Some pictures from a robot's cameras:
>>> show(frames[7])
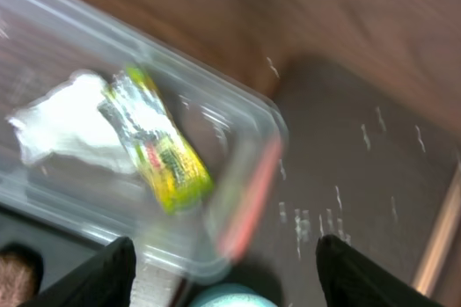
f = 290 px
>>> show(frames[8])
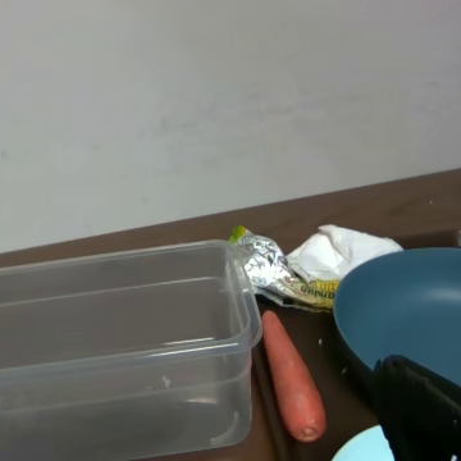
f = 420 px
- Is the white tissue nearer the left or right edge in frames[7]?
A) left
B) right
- A
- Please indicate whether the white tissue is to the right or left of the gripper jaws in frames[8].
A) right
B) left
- A
